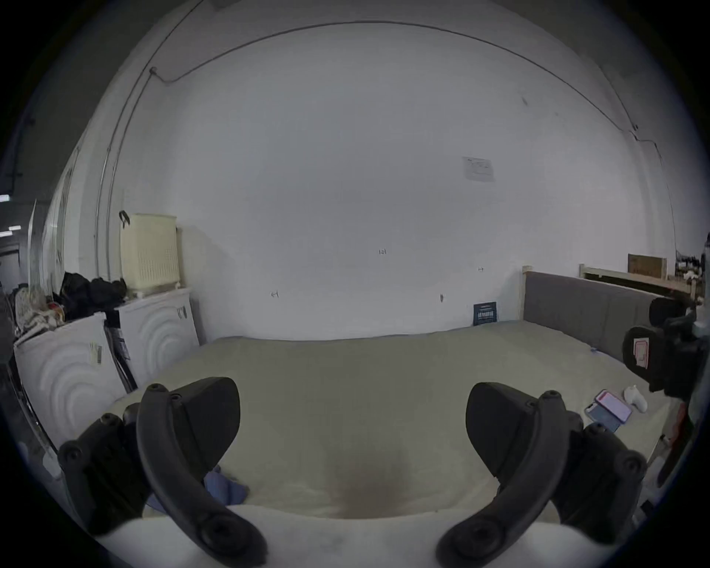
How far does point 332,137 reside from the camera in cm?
104.0

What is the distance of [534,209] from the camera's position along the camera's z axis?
106.9 cm

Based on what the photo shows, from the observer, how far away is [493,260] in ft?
3.697

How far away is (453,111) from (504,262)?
3.509 feet

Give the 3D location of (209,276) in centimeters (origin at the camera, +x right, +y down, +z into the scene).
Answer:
(-96.7, -5.4, 117.6)

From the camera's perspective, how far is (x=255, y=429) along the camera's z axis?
0.448 m

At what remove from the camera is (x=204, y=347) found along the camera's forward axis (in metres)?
0.986

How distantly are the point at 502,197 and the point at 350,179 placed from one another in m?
0.984

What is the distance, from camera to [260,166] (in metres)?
1.068

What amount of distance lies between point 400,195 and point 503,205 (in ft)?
2.314

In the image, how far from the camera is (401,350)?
939mm

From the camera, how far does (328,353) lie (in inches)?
37.56

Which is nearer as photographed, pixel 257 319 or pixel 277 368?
pixel 277 368

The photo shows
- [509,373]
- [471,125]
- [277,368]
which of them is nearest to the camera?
[509,373]

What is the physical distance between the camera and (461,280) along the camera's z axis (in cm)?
114.7

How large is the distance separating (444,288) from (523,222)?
770 millimetres

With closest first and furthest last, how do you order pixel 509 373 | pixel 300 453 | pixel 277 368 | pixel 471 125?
pixel 300 453 < pixel 509 373 < pixel 277 368 < pixel 471 125

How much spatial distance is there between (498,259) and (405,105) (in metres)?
1.153

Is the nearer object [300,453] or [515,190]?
[300,453]

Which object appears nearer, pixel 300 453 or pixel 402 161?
pixel 300 453

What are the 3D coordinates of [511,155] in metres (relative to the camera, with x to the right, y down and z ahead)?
(1.102, -0.918, 1.020)

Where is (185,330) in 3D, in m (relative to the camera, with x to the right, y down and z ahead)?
(-1.048, 0.282, 0.998)

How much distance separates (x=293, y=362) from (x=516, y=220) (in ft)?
5.135
